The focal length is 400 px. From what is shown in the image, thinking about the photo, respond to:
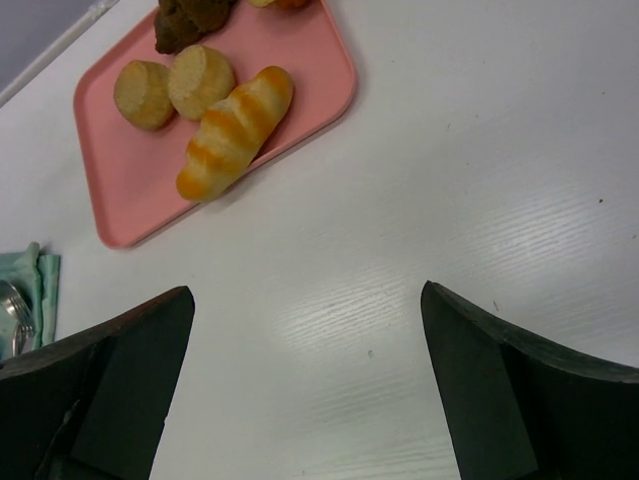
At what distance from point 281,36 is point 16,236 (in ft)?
1.349

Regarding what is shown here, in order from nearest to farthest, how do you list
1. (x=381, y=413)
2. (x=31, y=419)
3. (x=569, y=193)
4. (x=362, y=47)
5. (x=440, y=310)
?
(x=31, y=419)
(x=440, y=310)
(x=569, y=193)
(x=381, y=413)
(x=362, y=47)

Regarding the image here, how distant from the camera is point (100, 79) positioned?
45.2 centimetres

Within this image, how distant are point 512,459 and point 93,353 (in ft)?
0.296

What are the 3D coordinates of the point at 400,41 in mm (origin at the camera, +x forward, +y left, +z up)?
(302, -62, 151)

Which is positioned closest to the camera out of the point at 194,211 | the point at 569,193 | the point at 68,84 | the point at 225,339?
the point at 569,193

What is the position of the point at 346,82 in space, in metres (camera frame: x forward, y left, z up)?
(0.315, -0.021, 0.124)

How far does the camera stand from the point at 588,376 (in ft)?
0.199

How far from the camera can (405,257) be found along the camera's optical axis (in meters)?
0.281

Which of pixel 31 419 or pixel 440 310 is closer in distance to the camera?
pixel 31 419

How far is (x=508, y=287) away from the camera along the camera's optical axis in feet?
0.824

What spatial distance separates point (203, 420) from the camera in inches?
13.36

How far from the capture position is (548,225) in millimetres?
245

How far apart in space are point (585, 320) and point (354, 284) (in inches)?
5.76

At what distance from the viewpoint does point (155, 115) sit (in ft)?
1.226

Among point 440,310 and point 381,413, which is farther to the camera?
point 381,413

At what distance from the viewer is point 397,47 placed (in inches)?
11.89

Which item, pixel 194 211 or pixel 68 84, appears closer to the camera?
pixel 194 211

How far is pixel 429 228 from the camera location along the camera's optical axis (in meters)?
0.277

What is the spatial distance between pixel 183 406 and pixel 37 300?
9.14 inches

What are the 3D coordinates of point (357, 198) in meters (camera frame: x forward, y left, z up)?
(0.302, -0.029, 0.031)

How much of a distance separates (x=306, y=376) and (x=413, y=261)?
4.65 inches

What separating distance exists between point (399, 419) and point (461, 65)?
0.249 m
